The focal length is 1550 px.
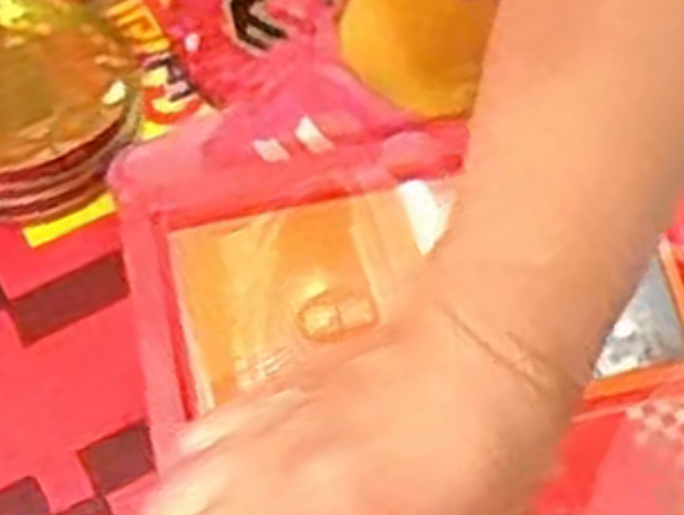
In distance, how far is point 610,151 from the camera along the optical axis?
36.9 centimetres

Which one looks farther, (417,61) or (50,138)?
(50,138)

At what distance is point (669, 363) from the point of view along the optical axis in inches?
19.84

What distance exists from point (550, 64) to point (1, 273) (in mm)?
458

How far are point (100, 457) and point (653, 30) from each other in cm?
42.7

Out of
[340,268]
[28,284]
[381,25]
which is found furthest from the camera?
[28,284]

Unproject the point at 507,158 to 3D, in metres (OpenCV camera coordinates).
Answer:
(0.041, -0.025, 0.385)

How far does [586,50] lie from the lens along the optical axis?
1.170 feet

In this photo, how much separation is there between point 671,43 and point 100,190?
1.506ft

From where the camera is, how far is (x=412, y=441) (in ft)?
1.305

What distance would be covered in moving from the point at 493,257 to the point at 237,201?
16.8 cm

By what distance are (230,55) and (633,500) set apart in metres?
0.416

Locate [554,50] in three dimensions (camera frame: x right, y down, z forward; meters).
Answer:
(0.049, -0.048, 0.361)

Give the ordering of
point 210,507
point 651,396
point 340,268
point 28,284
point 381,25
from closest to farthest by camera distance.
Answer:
point 210,507 → point 651,396 → point 340,268 → point 381,25 → point 28,284

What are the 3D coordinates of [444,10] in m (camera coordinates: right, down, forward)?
(0.043, -0.104, 0.659)

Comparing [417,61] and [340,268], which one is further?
[417,61]

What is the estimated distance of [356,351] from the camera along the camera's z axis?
43.1 cm

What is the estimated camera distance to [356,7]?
667mm

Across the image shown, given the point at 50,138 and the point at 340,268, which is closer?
the point at 340,268

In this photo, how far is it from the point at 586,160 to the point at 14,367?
1.443ft

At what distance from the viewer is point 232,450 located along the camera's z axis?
42.1cm

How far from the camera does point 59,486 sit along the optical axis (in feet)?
2.327

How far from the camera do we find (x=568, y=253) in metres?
0.385
